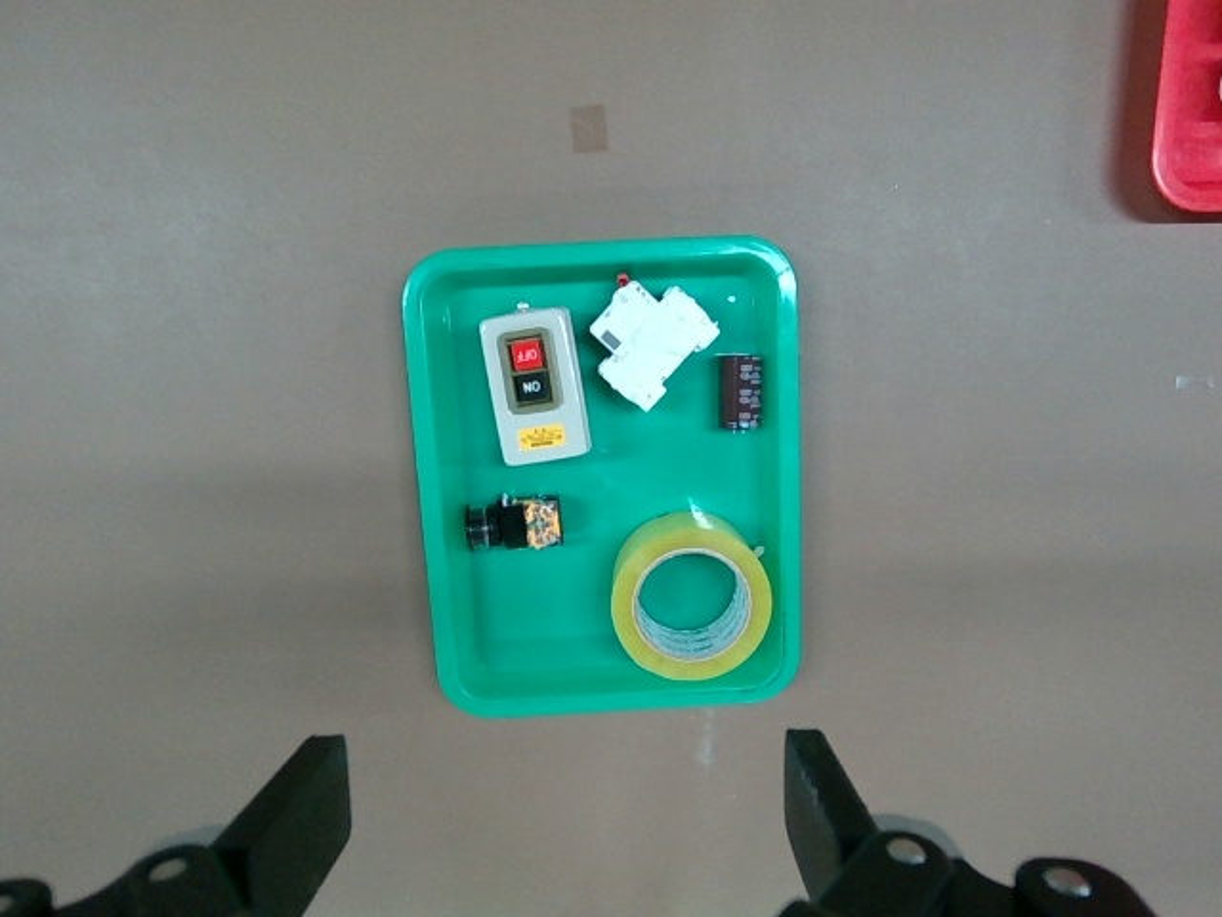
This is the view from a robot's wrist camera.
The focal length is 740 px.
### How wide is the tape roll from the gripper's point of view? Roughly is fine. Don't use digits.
One hundred nine millimetres.

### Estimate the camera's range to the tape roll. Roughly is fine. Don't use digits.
Five hundred twenty millimetres.

